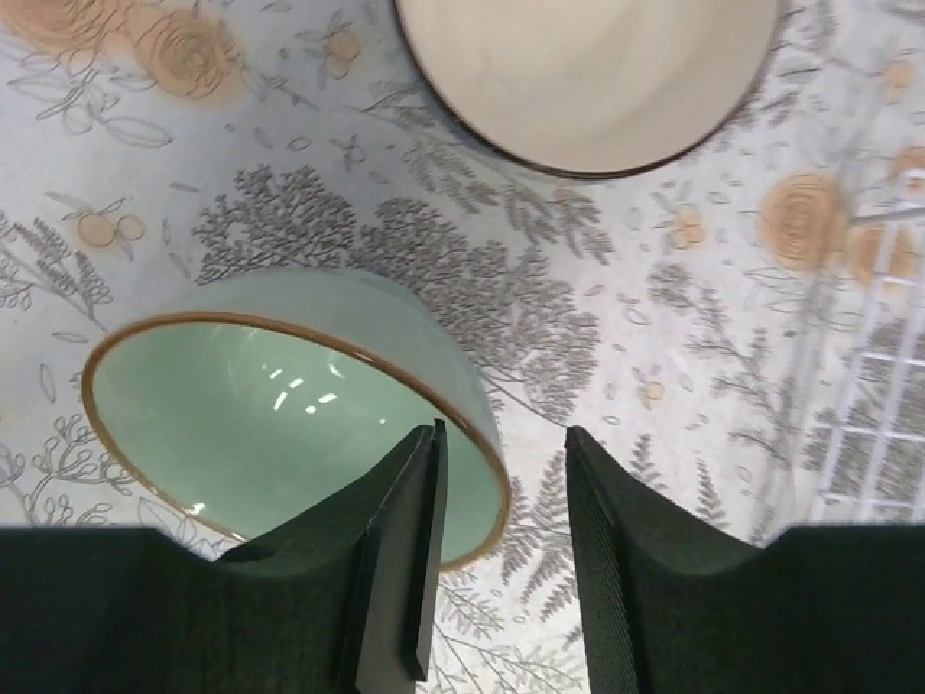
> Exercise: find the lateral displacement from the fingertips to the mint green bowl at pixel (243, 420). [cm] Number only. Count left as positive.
+9.2
